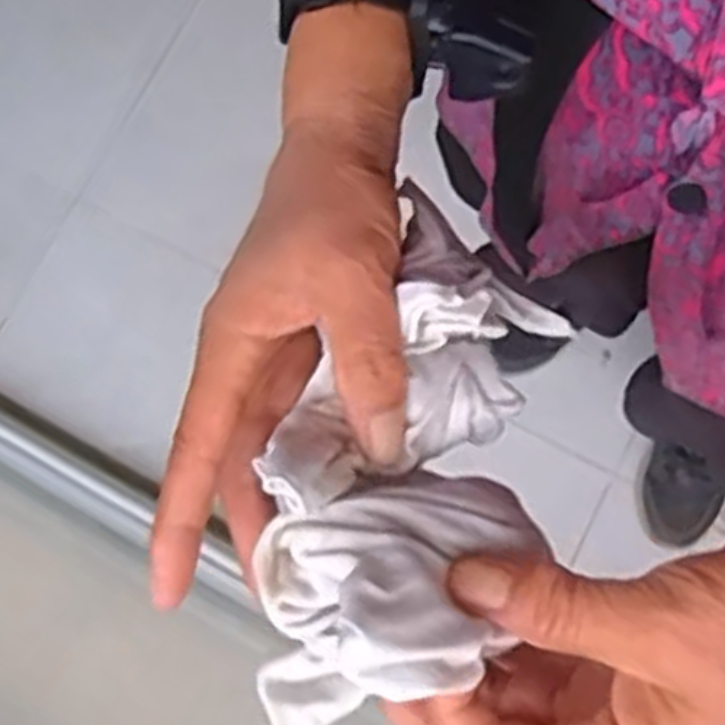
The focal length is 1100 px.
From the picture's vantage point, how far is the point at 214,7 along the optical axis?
5.162ft

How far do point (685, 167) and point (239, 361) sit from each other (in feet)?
0.601

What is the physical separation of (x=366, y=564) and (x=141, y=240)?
1330 mm

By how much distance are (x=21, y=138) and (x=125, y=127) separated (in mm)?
209

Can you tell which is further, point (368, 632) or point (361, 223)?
point (361, 223)

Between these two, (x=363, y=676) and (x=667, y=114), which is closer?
(x=363, y=676)

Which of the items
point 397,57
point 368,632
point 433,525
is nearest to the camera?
point 368,632

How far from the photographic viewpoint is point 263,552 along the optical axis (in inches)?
12.76

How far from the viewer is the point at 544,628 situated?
309mm

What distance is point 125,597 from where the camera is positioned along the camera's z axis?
60.99 inches

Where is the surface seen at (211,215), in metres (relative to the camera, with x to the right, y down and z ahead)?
(-0.224, -0.219, 1.618)

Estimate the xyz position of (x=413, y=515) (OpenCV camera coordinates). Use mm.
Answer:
(15, 44, 327)

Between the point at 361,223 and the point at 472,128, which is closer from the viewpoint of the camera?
the point at 361,223

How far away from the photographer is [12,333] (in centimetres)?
150.5

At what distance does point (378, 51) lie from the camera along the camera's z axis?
0.376 meters

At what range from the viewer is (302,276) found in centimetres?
34.6

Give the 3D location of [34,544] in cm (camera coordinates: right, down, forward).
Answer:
(-45.0, 24.6, 154.5)

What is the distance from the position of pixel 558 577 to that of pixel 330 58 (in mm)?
190

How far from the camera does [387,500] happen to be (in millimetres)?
329

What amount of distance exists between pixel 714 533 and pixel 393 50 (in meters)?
1.158

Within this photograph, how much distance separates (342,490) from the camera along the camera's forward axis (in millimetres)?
327

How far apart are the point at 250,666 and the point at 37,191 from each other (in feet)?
2.464

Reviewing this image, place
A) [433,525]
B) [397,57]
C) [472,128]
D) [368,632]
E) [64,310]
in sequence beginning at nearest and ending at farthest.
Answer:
[368,632], [433,525], [397,57], [472,128], [64,310]
